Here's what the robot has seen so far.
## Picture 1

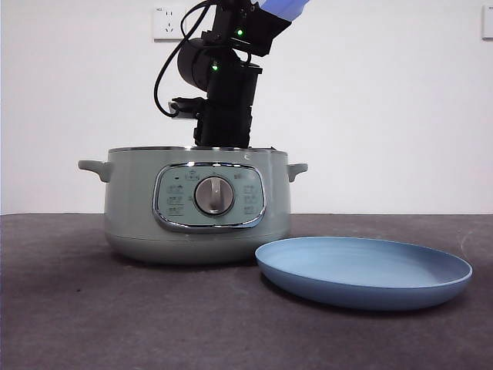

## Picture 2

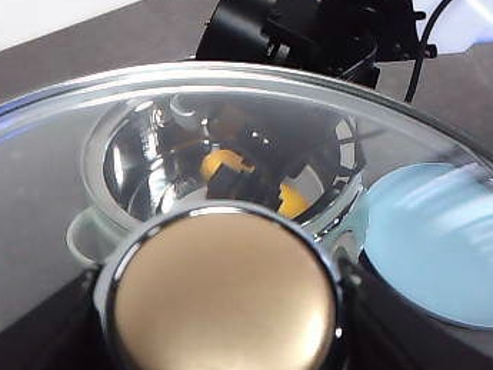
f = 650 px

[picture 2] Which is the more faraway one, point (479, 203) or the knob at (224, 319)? Point (479, 203) is more distant.
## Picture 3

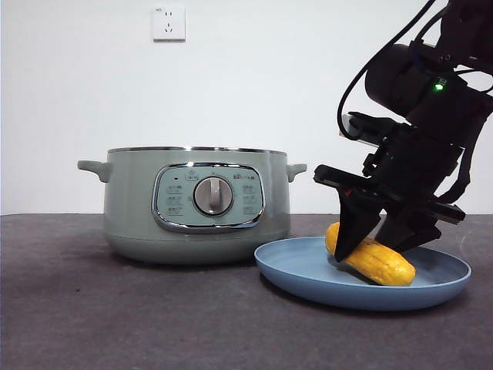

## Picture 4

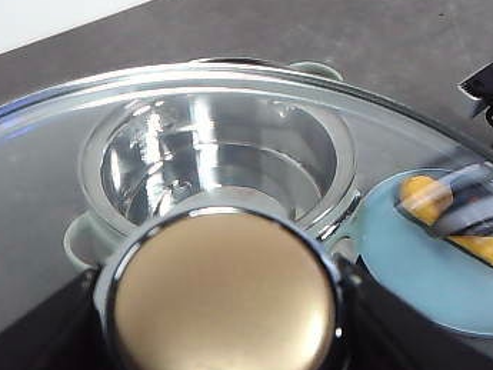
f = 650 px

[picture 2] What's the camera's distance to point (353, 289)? The camera is 0.116 m from point (353, 289).
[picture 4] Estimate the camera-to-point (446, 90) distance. 0.785 m, roughly.
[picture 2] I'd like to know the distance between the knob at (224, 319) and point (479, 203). ~0.116 m
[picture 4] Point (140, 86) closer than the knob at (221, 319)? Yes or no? no
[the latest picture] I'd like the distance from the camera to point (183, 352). Somewhere near 0.099 m.
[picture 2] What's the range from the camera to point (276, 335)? Its depth is about 0.102 m.
